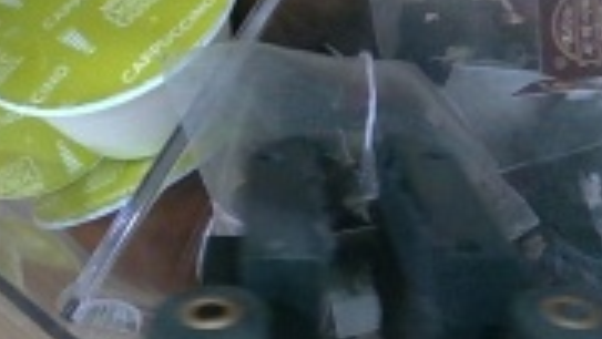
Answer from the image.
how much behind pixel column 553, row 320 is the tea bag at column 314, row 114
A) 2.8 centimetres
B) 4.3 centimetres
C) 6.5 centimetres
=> A
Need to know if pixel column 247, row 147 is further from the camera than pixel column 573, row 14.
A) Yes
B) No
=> B
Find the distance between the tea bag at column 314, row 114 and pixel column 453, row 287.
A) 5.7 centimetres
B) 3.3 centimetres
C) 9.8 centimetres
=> B
